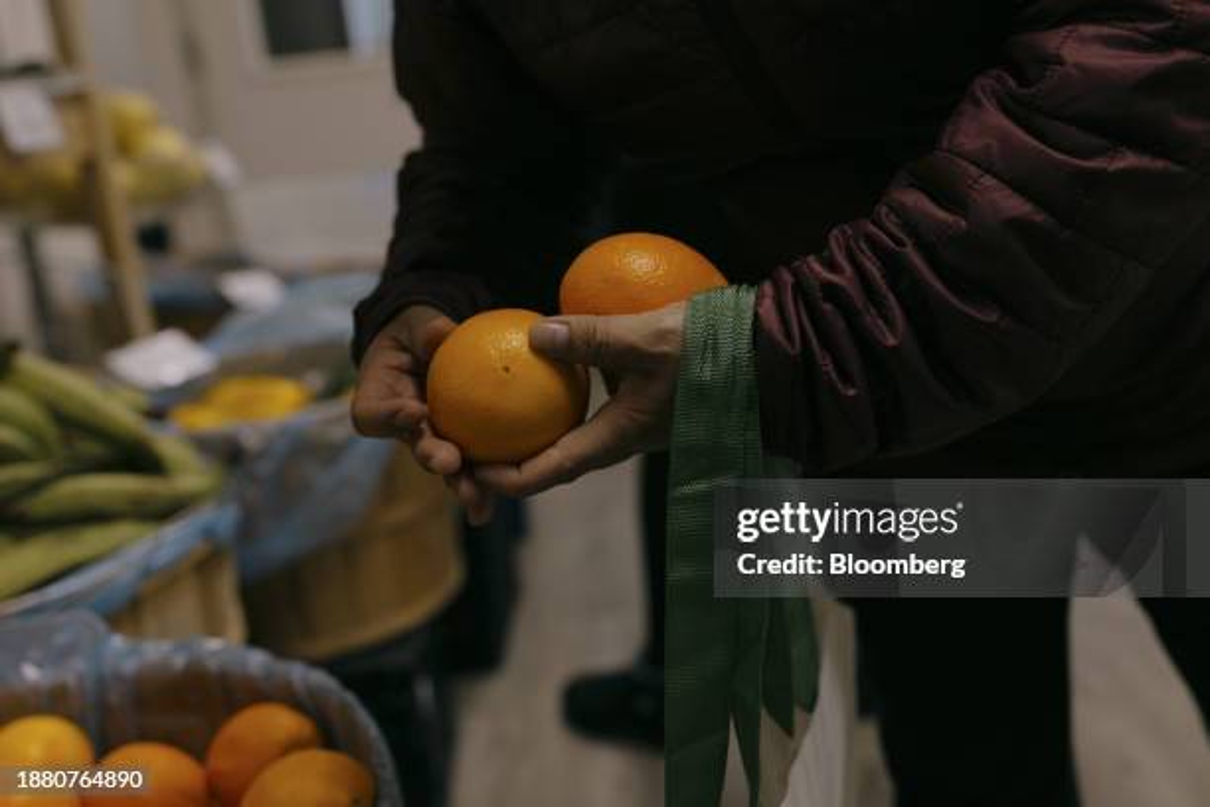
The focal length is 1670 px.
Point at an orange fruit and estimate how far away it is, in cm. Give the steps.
Location: (635, 275)
Edges: (560, 287), (714, 266)
Apparent size = sqrt((714 - 560)**2 + (287 - 266)**2) = 155 px
Real size ~ 9.7 cm
Depth = focal length * real size / apparent size = 1670 * 9.7 / 155 = 104.5 cm
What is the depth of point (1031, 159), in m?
0.953
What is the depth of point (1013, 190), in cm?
95.7
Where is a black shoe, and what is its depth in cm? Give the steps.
Location: (619, 707)
Edges: (564, 703), (663, 709)
Apparent size = sqrt((663 - 564)**2 + (709 - 703)**2) = 99 px
Real size ~ 11.9 cm
Depth = focal length * real size / apparent size = 1670 * 11.9 / 99 = 200.7 cm
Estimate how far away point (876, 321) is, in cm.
97.1
